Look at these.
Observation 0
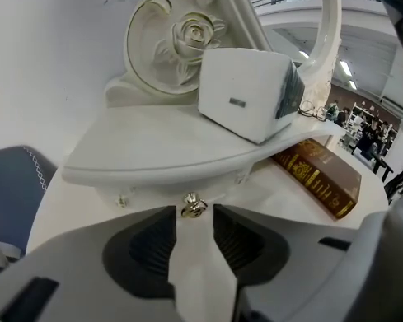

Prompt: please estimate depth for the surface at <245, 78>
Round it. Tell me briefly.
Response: Estimated at 3 in.

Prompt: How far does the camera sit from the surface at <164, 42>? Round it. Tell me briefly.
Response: Estimated at 4 in.

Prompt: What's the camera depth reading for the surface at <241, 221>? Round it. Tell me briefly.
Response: Somewhere near 3 in.

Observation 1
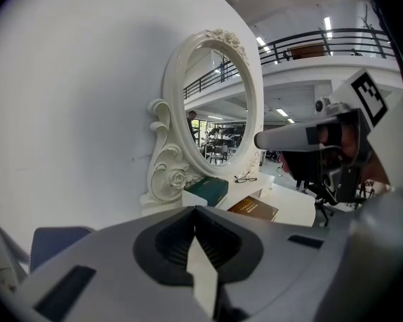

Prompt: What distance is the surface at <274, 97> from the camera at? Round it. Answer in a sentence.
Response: I'd estimate 119 in.

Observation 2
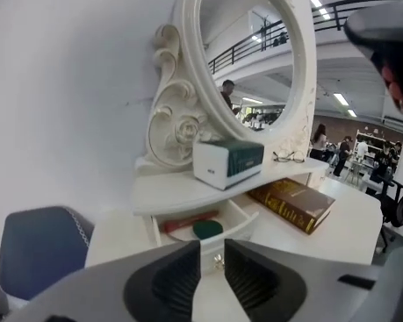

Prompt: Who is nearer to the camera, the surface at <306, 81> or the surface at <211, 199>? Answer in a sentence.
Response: I'd say the surface at <211, 199>.

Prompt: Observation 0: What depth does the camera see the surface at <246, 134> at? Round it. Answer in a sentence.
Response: The camera is 4 in from the surface at <246, 134>.

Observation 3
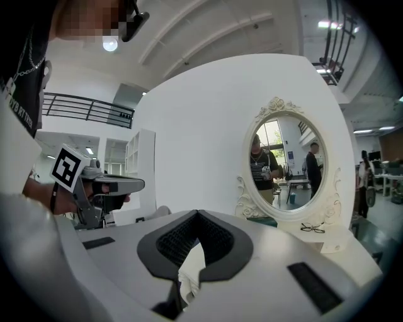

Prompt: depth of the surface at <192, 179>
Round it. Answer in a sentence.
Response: Its depth is about 33 in.

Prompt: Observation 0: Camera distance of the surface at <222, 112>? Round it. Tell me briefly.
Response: 5 in or so.

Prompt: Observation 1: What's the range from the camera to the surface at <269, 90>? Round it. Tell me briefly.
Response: Somewhere near 94 in.

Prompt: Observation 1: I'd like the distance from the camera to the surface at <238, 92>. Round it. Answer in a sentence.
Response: The camera is 110 in from the surface at <238, 92>.

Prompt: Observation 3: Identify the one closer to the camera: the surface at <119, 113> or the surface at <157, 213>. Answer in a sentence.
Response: The surface at <157, 213> is nearer.

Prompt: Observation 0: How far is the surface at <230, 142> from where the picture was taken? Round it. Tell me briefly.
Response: About 4 in.

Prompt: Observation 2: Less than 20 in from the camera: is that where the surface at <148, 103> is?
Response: Yes.

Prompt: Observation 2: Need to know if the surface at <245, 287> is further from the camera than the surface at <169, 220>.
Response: No.

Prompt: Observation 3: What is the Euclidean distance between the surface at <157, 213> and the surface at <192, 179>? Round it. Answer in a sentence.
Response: My estimate is 27 in.

